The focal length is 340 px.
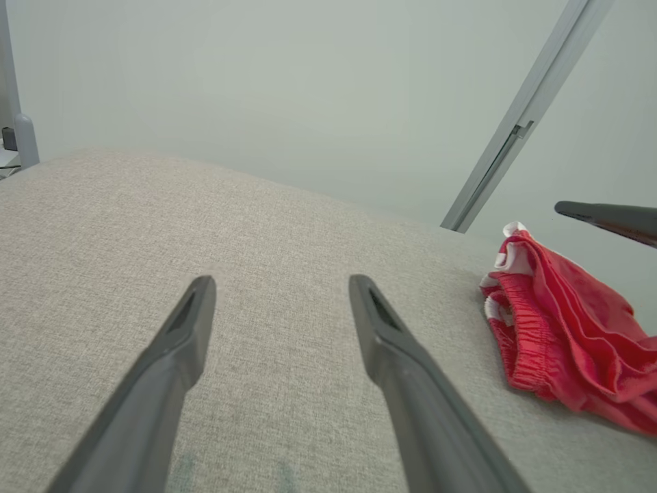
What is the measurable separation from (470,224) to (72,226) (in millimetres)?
775

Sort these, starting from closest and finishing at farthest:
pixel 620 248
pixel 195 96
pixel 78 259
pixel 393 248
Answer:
pixel 78 259, pixel 393 248, pixel 195 96, pixel 620 248

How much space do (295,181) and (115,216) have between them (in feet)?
1.584

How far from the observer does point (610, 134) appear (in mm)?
693

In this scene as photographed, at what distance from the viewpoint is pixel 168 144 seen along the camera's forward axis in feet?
2.238

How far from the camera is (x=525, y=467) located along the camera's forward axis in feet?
0.686

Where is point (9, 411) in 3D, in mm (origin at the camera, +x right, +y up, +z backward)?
(-152, -79, -141)

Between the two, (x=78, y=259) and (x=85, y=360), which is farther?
(x=78, y=259)

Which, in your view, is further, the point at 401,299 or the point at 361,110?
the point at 361,110

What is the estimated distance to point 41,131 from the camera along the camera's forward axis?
2.184 ft

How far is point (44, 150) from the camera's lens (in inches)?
27.27

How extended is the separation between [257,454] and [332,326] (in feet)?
0.327

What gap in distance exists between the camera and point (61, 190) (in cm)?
29.7

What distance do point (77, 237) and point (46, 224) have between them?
3.4 cm

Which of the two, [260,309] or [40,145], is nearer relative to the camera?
[260,309]

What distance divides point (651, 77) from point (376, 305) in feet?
2.772

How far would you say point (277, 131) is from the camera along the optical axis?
2.215ft

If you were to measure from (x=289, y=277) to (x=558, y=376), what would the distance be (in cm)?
19.6

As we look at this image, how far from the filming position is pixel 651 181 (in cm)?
73.7

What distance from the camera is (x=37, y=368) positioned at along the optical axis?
0.160m

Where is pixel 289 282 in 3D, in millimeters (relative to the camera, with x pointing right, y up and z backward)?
(-32, -30, -273)

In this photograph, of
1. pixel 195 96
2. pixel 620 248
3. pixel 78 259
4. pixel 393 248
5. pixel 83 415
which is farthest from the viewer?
pixel 620 248

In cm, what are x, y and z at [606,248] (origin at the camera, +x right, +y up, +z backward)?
(63.7, -0.5, -83.5)
